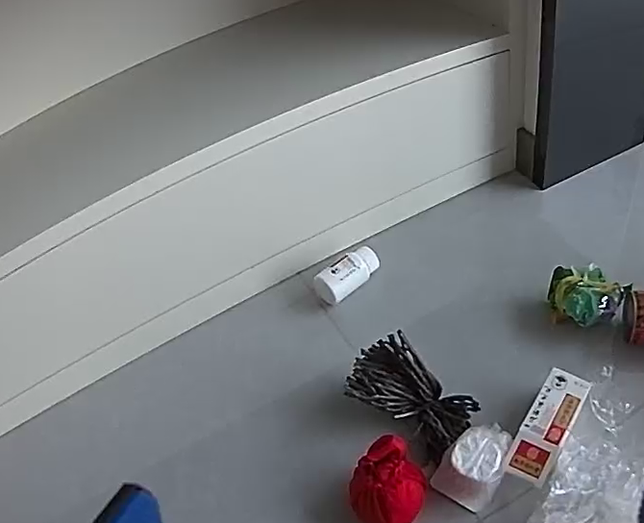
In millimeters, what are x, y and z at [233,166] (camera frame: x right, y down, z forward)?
(-104, -110, 675)

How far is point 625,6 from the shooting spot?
0.693 metres

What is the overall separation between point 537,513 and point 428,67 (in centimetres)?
53.7

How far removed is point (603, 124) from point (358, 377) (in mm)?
569

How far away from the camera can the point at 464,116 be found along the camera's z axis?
31.10 inches

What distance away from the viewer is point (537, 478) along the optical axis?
1.713 ft

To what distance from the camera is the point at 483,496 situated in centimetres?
53.9

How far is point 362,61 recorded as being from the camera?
28.57 inches

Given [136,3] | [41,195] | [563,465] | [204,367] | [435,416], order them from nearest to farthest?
[563,465] → [435,416] → [41,195] → [204,367] → [136,3]

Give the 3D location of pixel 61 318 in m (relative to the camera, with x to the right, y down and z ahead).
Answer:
(-0.324, 0.063, 0.680)

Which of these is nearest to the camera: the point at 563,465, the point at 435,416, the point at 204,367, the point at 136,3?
the point at 563,465

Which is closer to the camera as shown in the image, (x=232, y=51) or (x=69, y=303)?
(x=69, y=303)

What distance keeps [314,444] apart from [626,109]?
2.273ft

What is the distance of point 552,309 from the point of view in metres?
0.701

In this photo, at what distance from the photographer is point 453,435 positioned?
58.4cm

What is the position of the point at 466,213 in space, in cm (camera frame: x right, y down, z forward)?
(21.1, -7.2, 84.9)

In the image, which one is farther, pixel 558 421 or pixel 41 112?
pixel 41 112

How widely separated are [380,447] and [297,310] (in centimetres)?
27.4

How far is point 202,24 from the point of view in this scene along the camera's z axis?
88.7cm

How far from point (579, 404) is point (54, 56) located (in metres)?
0.858

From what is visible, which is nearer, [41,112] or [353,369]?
[353,369]

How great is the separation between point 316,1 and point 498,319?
23.37 inches

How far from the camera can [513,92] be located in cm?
79.9
